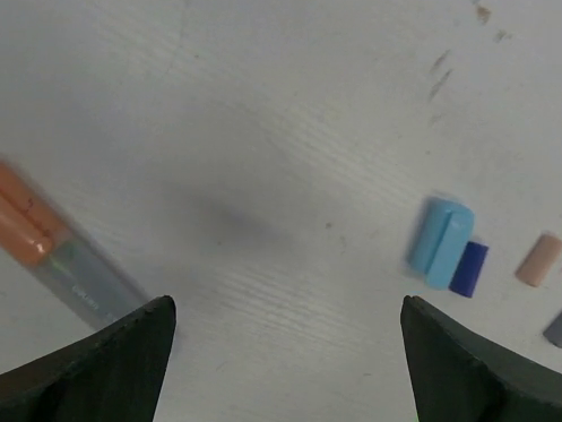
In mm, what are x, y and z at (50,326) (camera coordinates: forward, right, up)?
(211, -107, -54)

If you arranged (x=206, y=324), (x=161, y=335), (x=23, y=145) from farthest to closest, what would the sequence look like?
(x=206, y=324) → (x=23, y=145) → (x=161, y=335)

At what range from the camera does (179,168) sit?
0.681 feet

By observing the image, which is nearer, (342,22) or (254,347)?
(342,22)

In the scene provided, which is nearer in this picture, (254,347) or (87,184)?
(87,184)

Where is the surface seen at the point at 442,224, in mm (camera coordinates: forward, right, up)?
(220, 83, -7)

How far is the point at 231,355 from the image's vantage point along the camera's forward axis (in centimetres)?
22.7

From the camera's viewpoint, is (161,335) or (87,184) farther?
(87,184)

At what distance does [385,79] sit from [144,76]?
0.368 ft

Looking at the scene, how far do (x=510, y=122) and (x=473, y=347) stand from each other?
17.7 cm

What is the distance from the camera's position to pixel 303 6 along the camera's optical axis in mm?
204

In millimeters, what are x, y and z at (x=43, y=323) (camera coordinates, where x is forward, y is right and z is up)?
(210, -110, -52)

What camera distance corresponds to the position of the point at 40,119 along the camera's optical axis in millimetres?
195

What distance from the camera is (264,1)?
201 mm

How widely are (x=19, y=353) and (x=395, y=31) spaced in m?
0.234

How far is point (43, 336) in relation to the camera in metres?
0.211

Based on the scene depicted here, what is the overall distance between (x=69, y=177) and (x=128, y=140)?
30 millimetres

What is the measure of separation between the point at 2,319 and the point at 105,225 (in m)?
0.063

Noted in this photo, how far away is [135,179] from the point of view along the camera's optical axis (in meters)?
0.205

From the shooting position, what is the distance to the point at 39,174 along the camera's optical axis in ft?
0.651

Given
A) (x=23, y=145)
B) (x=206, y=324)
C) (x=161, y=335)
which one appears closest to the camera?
(x=161, y=335)

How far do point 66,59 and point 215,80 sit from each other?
6.1 cm

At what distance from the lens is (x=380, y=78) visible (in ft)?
0.708
